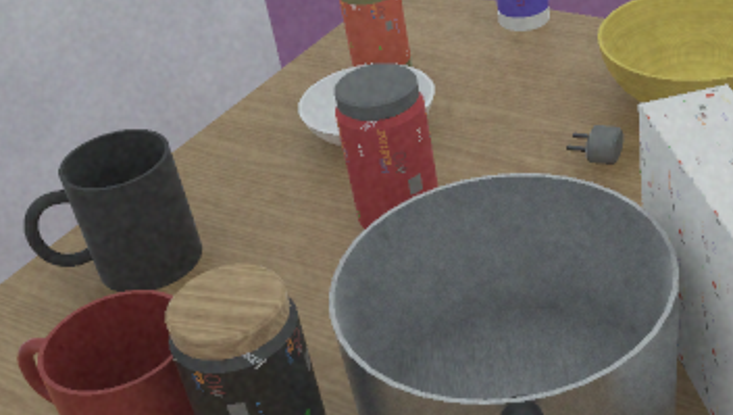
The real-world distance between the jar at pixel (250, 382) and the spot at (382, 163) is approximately 25.0 cm.
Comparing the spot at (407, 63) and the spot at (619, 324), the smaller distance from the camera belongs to the spot at (619, 324).
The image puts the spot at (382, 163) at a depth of 82.1 cm.
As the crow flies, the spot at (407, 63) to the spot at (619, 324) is 41.4 cm.
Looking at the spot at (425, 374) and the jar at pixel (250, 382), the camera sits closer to the jar at pixel (250, 382).
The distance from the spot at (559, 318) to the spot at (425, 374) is 10.0 cm.
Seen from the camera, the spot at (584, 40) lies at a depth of 107.0 cm.
